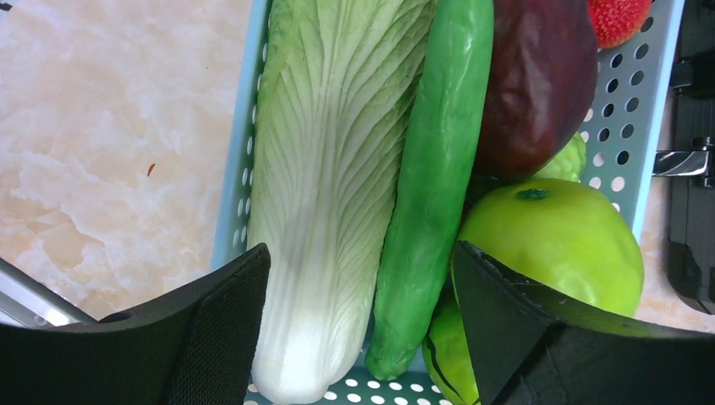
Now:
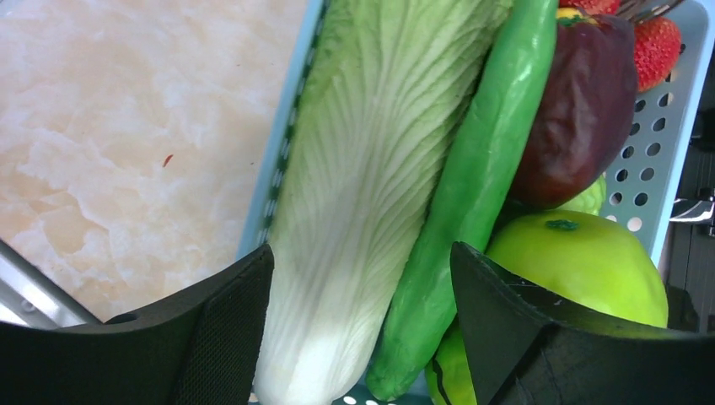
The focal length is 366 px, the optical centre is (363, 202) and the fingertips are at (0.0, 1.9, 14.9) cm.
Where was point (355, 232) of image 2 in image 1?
[321, 223]
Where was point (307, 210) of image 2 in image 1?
[274, 206]
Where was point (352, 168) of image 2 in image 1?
[308, 161]
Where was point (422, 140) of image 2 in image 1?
[376, 125]
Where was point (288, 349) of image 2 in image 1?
[275, 341]
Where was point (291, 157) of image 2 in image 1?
[255, 155]
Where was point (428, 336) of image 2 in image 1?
[415, 315]
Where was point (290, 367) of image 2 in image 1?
[279, 357]
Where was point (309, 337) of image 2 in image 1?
[292, 328]
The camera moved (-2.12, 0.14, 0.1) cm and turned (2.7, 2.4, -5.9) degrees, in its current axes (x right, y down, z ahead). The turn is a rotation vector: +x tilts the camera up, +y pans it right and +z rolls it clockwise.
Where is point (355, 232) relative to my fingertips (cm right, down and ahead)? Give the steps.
Same point in image 1: (321, 223)
Lens distortion: small
With the camera's turn undone = (321, 223) rotated by (-2.7, -2.4, 5.9) degrees = (302, 235)
Shift in x = 302 - 355 = -53 px
Pixels from centre = 302 - 363 = -61 px
Depth = (focal length * move right - pixels from centre * move ahead) / shift = (366 * (-2.12) - (-61) * 0.1) / (-53) = (-775.92 - (-6.1)) / (-53) = -769.82 / (-53) = 14.5 cm
Right of the camera = (x - centre x) * depth / focal length = (355 - 363) * 14.5 / 366 = -0.3 cm
Down from the camera = (y - centre y) * depth / focal length = (232 - 202) * 14.5 / 366 = 1.2 cm
Offset = (right, down, depth) - fingertips = (-0.3, 1.2, 14.5) - (0.0, 1.9, 14.9) = (-0.3, -0.7, -0.4) cm
Between the fingers? yes
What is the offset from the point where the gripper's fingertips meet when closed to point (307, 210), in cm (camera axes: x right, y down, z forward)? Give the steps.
Same point in image 1: (274, 206)
Lens distortion: small
With the camera's turn undone = (274, 206) rotated by (-2.7, -2.4, 5.9) degrees = (257, 213)
Shift in x = 257 - 307 = -50 px
Pixels from centre = 257 - 363 = -106 px
Depth = (focal length * move right - pixels from centre * move ahead) / shift = (366 * (-2.12) - (-106) * 0.1) / (-50) = (-775.92 - (-10.6)) / (-50) = -765.32 / (-50) = 15.3 cm
Right of the camera = (x - centre x) * depth / focal length = (307 - 363) * 15.3 / 366 = -2.3 cm
Down from the camera = (y - centre y) * depth / focal length = (210 - 202) * 15.3 / 366 = 0.3 cm
Offset = (right, down, depth) - fingertips = (-2.3, 0.3, 15.3) - (0.0, 1.9, 14.9) = (-2.3, -1.6, 0.4) cm
Between the fingers? maybe
